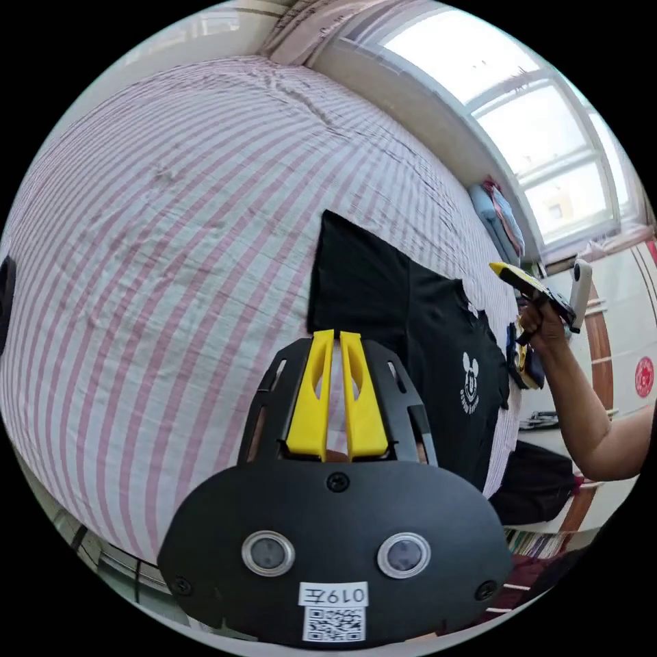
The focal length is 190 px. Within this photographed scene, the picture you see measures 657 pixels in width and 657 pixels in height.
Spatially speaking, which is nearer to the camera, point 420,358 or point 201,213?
point 201,213

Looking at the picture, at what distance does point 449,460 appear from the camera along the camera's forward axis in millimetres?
309

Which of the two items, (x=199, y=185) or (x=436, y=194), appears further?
(x=436, y=194)

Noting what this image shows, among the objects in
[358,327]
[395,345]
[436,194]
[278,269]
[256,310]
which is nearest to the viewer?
[256,310]

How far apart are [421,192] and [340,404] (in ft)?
2.094

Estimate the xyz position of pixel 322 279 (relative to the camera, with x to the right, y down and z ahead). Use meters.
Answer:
(-0.011, -0.068, 0.243)

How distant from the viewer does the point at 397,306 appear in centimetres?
30.3

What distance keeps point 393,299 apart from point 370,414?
0.261 meters

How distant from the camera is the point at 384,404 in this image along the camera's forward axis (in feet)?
0.244

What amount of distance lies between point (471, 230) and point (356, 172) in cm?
65.4

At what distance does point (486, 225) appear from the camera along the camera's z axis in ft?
2.765

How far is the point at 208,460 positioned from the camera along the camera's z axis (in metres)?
0.144

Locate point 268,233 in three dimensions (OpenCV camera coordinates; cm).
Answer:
(-7.8, -12.2, 21.5)

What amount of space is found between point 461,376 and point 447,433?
129 mm

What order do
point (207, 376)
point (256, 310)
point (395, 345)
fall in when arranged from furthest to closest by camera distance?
point (395, 345) → point (256, 310) → point (207, 376)

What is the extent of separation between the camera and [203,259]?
0.559 feet

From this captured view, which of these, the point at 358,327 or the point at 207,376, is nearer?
the point at 207,376

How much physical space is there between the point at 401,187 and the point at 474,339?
1.489 feet

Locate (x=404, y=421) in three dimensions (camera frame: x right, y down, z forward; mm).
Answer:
(28, 35, 67)

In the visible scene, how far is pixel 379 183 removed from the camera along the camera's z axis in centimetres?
36.1

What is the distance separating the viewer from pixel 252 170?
0.211 meters

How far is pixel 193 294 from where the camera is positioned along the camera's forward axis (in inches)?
6.39

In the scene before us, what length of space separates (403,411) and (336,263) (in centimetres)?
22.7
